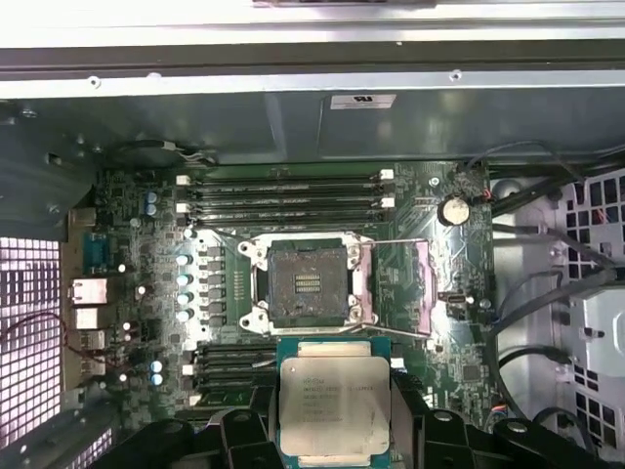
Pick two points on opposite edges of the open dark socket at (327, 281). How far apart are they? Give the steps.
Actual size ~ 9.1 cm
Edges: (251, 284), (373, 280)
Apparent size = sqrt((373 - 251)**2 + (284 - 280)**2) = 122 px
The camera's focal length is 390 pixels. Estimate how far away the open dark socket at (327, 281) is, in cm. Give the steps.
Depth = focal length * actual size / apparent size = 390 * 9.1 / 122 = 29.1 cm
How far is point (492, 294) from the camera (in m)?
0.29
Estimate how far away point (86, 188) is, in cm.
24.2
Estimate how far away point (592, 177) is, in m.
0.28
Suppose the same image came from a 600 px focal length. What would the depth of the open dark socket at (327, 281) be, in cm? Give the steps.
Depth = focal length * actual size / apparent size = 600 * 9.1 / 122 = 44.8 cm
